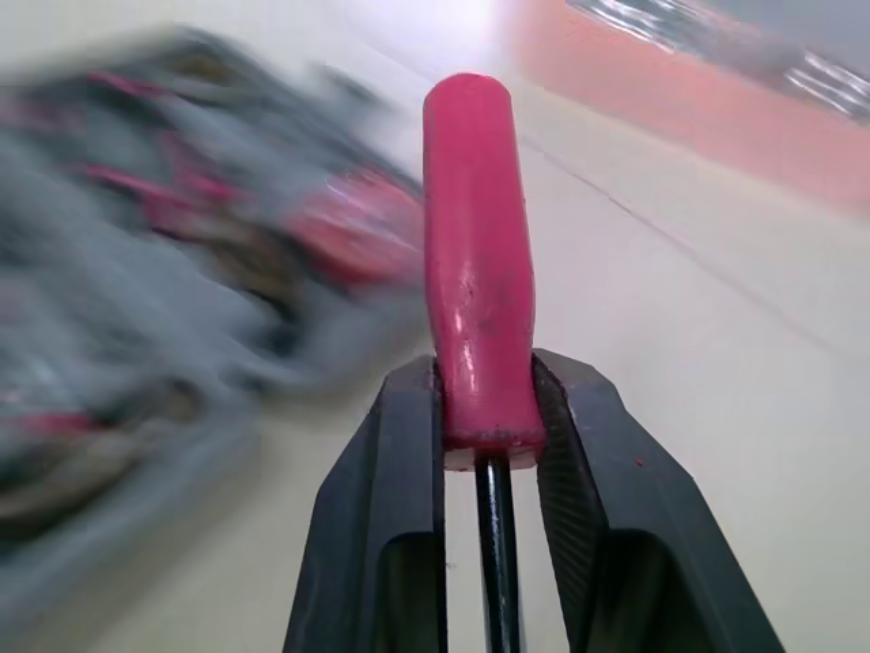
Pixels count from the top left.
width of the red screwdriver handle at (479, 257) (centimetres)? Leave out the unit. 2.0
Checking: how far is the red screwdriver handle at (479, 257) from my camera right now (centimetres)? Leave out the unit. 9.8
